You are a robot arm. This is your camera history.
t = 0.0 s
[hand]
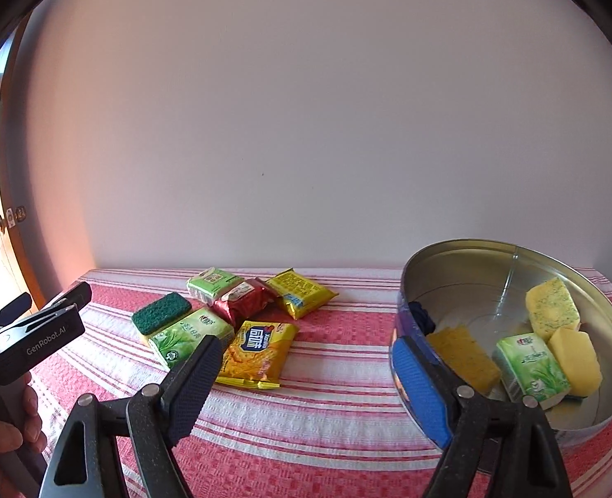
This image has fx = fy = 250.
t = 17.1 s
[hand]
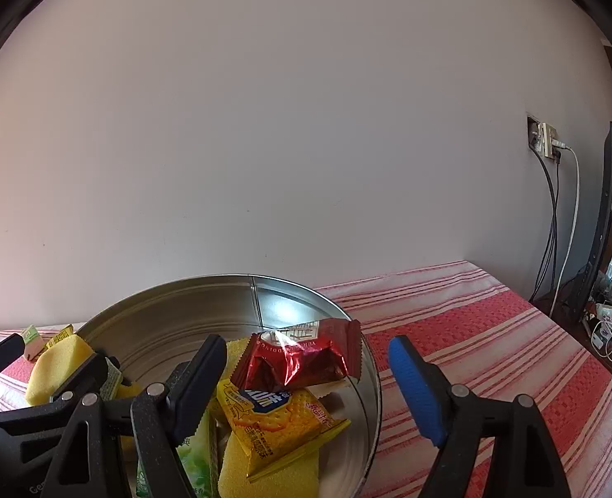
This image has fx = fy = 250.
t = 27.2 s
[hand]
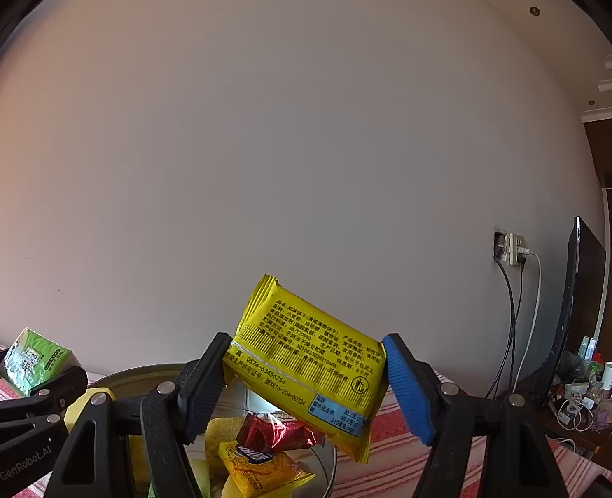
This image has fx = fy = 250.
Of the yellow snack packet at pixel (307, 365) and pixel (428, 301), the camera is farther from pixel (428, 301).
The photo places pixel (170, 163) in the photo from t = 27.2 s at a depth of 37.0 centimetres.
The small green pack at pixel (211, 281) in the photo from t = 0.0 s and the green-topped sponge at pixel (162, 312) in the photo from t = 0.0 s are 7.6 centimetres apart.
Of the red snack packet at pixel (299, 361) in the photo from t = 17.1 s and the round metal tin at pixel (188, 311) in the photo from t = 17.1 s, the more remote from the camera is the round metal tin.
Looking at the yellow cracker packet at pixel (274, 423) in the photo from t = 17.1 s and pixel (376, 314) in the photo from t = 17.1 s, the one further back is pixel (376, 314) in the photo from t = 17.1 s.
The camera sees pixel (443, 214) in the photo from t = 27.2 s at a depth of 50.4 centimetres.
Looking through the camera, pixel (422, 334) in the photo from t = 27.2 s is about 50.2 centimetres away.
